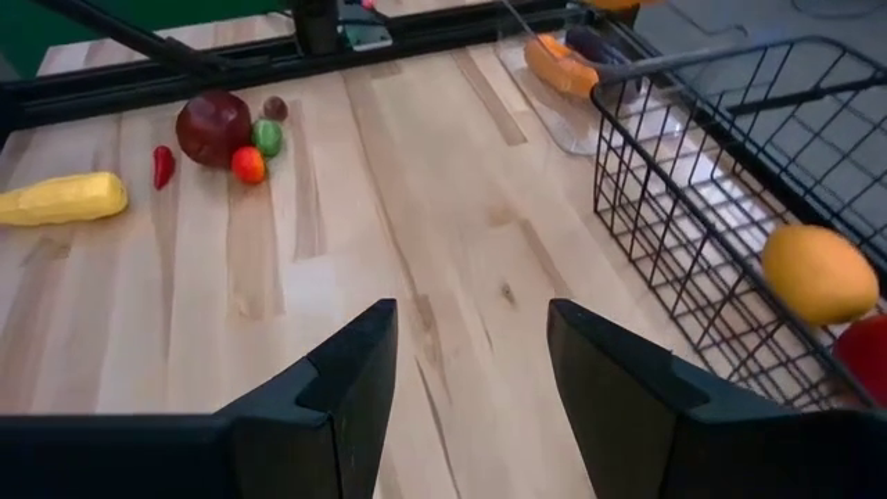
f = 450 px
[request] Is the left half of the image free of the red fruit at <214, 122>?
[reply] no
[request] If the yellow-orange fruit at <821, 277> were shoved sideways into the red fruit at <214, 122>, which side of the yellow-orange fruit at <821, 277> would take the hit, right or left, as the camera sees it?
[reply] left
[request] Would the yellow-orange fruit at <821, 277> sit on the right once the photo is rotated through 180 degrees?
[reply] no
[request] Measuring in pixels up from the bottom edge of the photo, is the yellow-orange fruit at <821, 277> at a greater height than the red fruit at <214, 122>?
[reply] no
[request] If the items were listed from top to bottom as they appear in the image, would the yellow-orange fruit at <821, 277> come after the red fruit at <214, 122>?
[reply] yes
